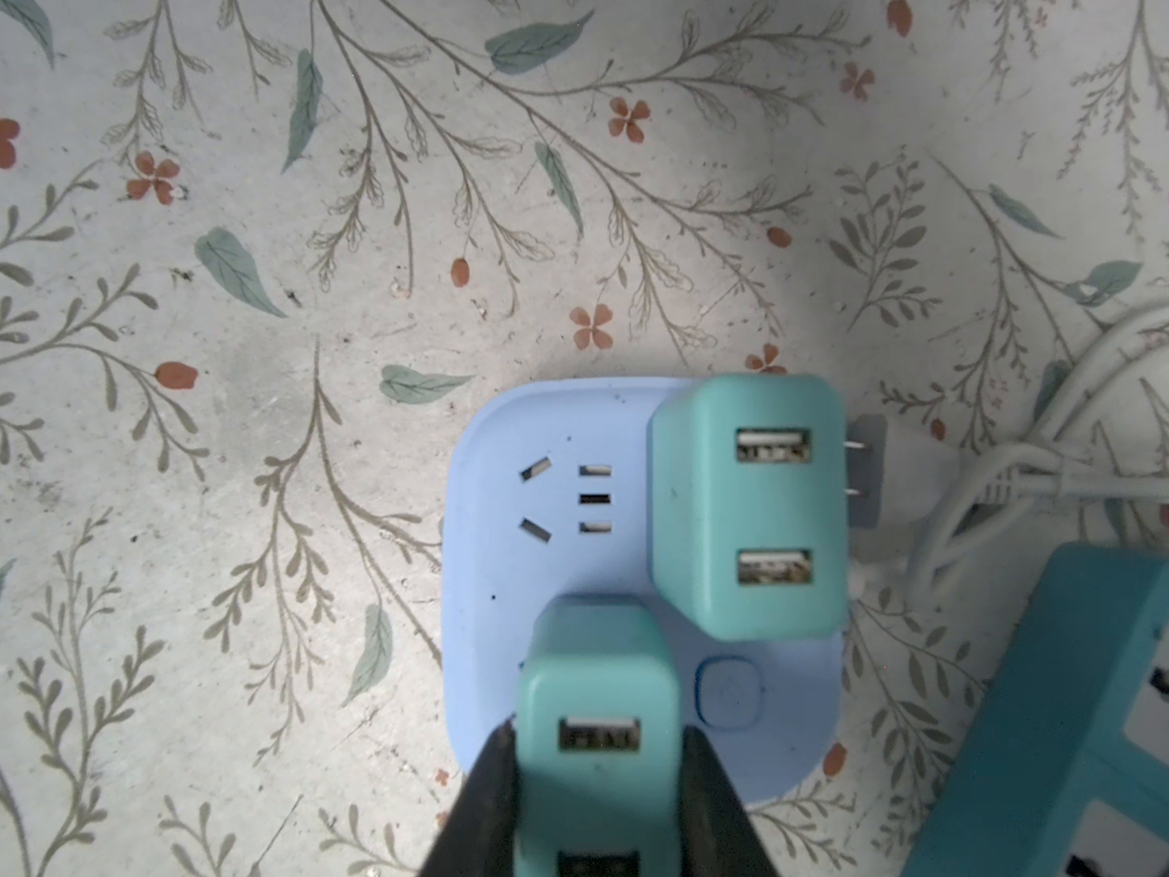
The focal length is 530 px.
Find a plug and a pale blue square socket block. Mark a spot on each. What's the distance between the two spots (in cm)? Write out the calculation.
Plug: pixel (599, 689), depth ≈ 8.0 cm
Pale blue square socket block: pixel (757, 689), depth ≈ 12.8 cm
Gap across the image ≈ 4.3 cm
Depth gap = 12.8 - 8.0 = 4.8 cm
Total distance = sqrt(gap across the image^2 + depth gap^2) = sqrt(4.3^2 + 4.8^2) = 6.4 cm
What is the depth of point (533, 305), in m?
0.160
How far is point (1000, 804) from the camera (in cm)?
14.3
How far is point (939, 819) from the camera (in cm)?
15.7
